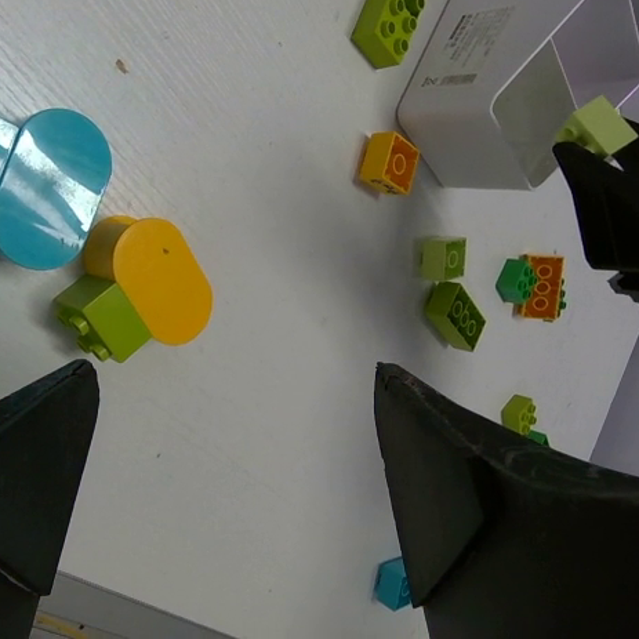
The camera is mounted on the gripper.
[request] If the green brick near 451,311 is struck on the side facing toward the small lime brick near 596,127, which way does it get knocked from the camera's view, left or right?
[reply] left
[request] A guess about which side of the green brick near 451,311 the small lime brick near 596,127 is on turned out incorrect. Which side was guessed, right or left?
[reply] left
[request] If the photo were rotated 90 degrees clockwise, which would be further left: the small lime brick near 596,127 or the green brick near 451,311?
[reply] the green brick
